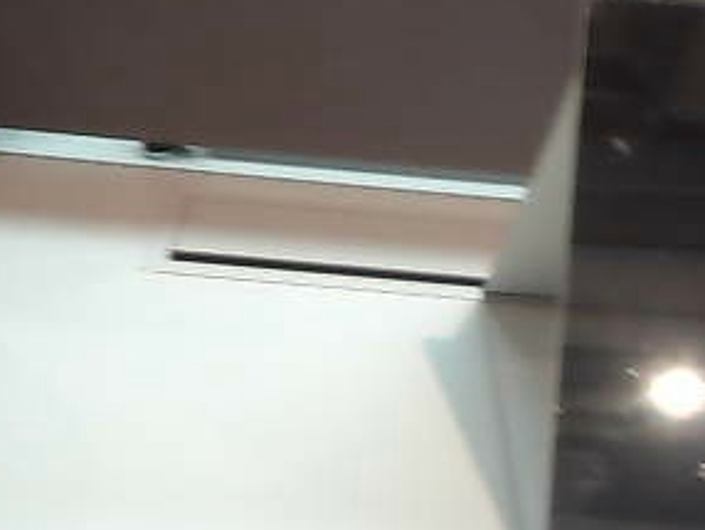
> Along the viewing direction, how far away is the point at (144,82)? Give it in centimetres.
69.9 cm
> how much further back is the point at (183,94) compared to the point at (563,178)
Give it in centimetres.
25.2 cm
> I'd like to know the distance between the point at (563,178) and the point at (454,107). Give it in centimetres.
26.4 cm
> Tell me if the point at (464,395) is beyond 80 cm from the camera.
Nope
